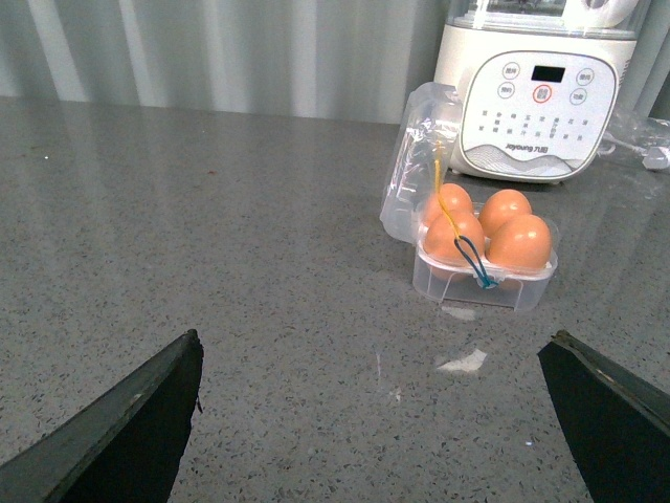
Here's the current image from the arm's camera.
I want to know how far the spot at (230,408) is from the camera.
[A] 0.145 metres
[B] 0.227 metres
[B] 0.227 metres
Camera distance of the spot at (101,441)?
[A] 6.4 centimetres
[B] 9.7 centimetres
[A] 6.4 centimetres
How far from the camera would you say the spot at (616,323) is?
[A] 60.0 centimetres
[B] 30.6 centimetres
[B] 30.6 centimetres
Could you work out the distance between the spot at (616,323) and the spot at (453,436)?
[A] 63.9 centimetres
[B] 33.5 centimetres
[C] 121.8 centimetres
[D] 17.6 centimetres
[D] 17.6 centimetres
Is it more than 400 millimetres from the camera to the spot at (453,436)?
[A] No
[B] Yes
[A] No
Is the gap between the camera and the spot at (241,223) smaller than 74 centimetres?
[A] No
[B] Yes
[B] Yes
